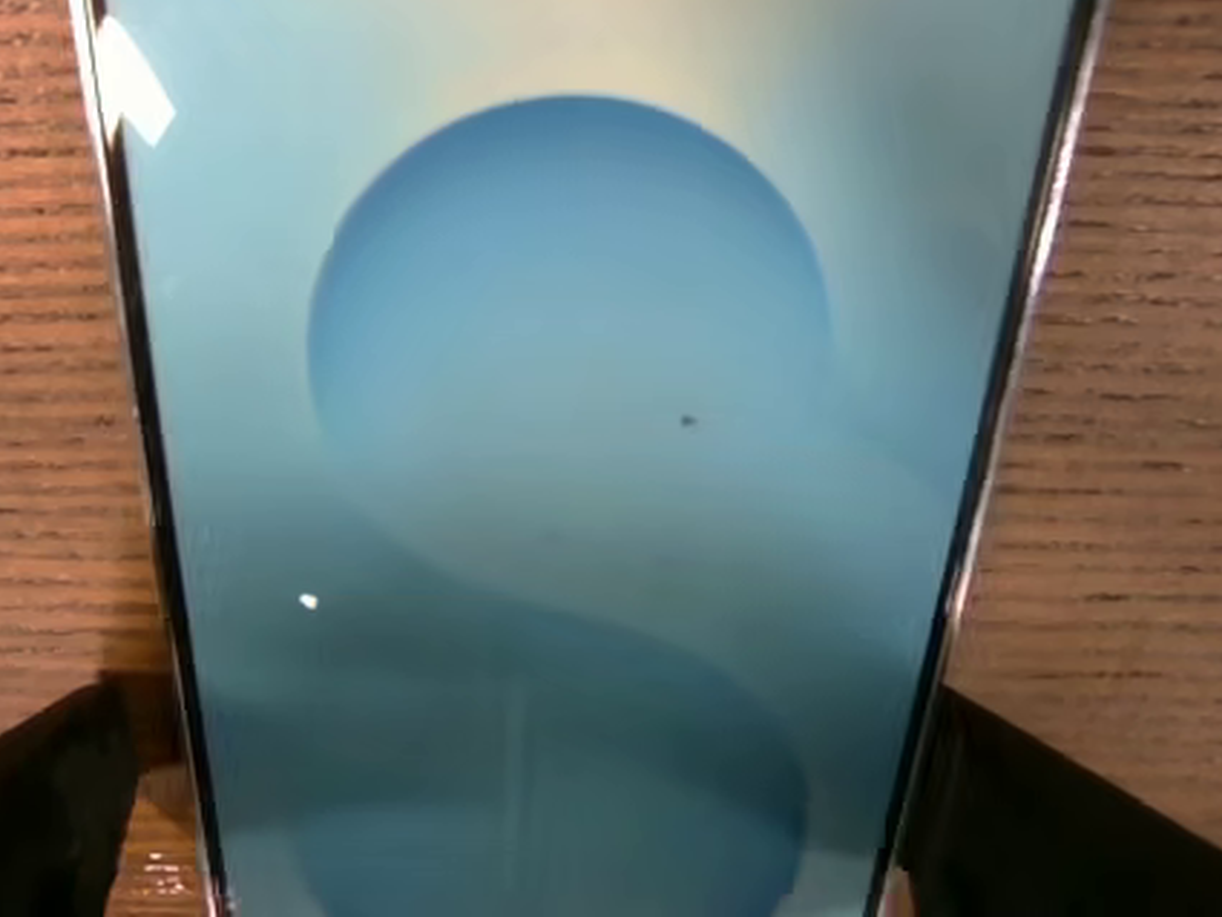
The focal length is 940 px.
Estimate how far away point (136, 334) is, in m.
0.08
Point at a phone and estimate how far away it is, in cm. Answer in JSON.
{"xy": [585, 153], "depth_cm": 6.9}
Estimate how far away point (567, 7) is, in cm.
6.5
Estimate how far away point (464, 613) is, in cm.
8.3
